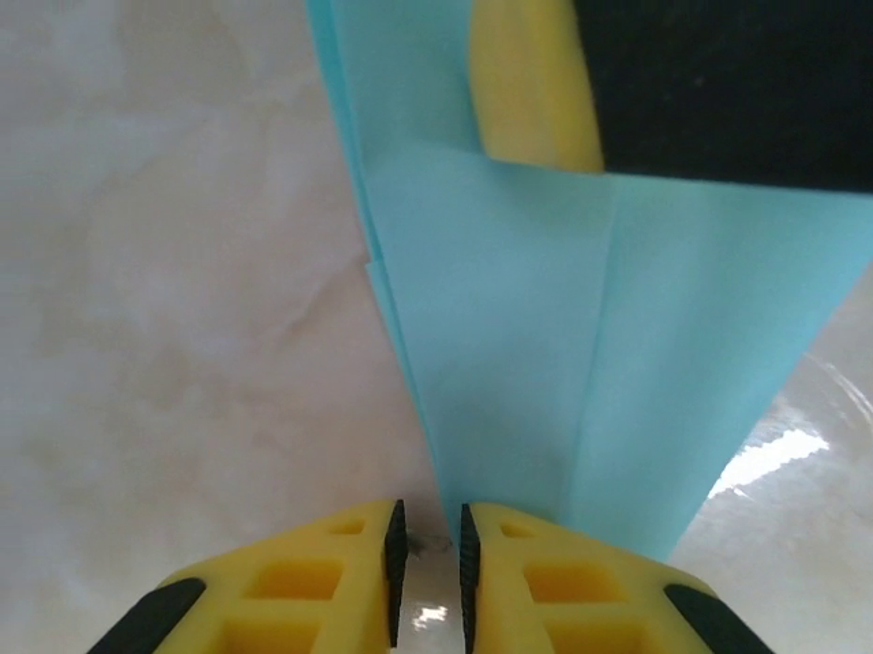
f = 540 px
Prompt: Should the hand be moved left or right to match up with the narrow turquoise paper plane at pixel [546, 341]? Reply in plain English.
Response: My answer: right.

Prompt: Using the camera on my hand, how far up or down is the narrow turquoise paper plane at pixel [546, 341] from where I point? Roughly is fine. Reply in plain English.
Response: Should be 3 cm up.

Prompt: What is the remaining forward travel for the fingers to reach the narrow turquoise paper plane at pixel [546, 341]? Roughly is fine. Reply in plain English.
Response: I'd say 1 cm.

